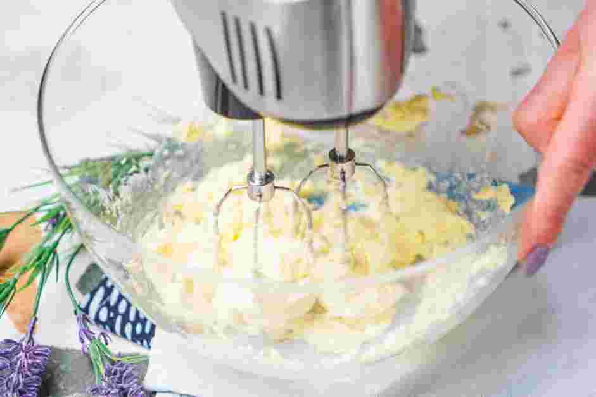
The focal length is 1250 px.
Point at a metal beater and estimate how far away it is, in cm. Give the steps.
Location: (264, 188)
Opposite edges: (253, 121), (310, 258)
Span in pixels = √((310 − 253)² + (258 − 121)²) = 148 px
True span ≈ 7.9 cm
Depth = focal length × true span / span in pixels = 1250 × 7.9 / 148 = 66.7 cm
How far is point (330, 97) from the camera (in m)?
0.520
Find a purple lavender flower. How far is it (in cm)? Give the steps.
Location: (88, 333)
Opposite edges: (76, 315), (104, 344)
Span in pixels = √((104 − 76)² + (344 − 315)²) = 40 px
True span ≈ 2.2 cm
Depth = focal length × true span / span in pixels = 1250 × 2.2 / 40 = 68.8 cm
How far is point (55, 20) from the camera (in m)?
0.924
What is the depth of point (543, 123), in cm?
63.4
